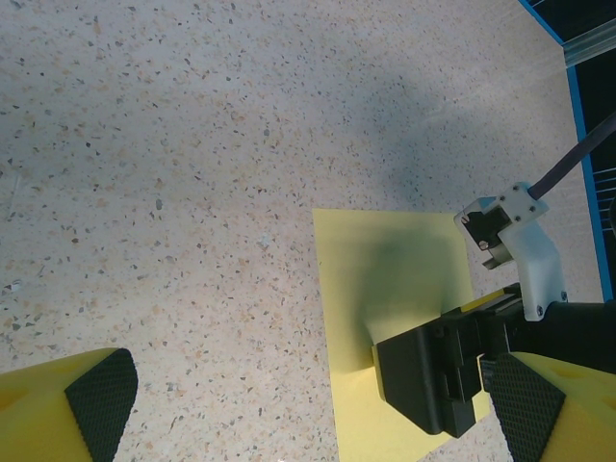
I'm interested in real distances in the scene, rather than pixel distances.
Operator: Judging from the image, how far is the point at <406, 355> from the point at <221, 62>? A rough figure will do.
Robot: 21 cm
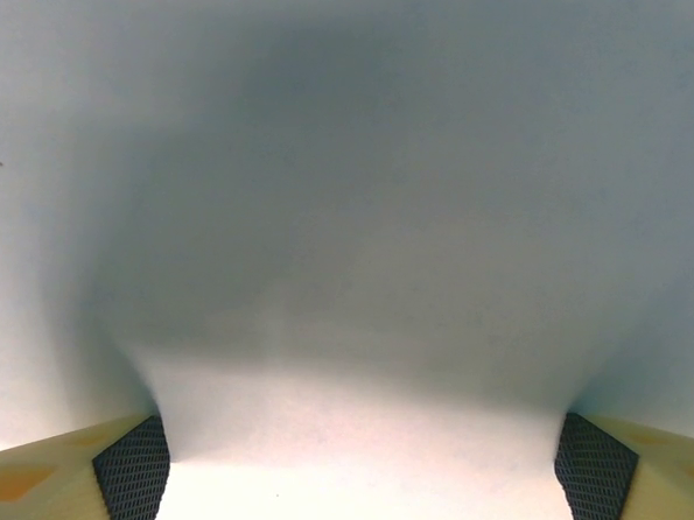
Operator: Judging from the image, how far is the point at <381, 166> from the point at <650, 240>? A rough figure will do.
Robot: 5 cm
